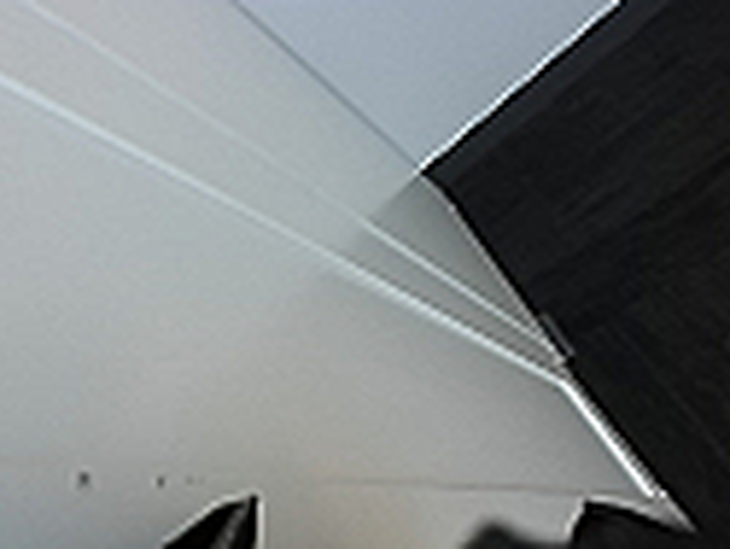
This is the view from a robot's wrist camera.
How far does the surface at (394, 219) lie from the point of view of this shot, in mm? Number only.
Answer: 821
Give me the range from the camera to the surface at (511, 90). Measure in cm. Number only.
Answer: 129.2
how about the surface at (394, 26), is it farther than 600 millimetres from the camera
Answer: Yes
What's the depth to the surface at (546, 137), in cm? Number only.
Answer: 126.6
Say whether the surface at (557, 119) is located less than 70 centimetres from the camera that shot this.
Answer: No
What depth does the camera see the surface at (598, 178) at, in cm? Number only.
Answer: 115.1
